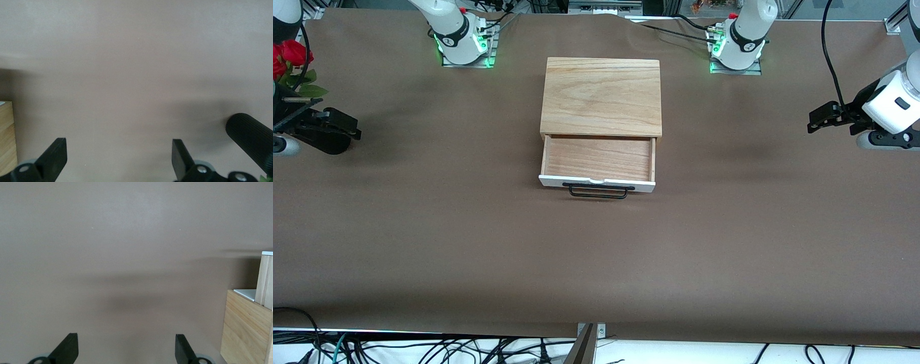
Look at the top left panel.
Sideways distance, fingertips to the black ribbed cylinder @ (255, 139) in centimeters? No need to be exact. Number only. Count right as positive. 32
Compute the distance along the gripper's forward axis from the finger tips to the black ribbed cylinder @ (255, 139). Report lengths in centimeters. No need to be exact. Number only. 27
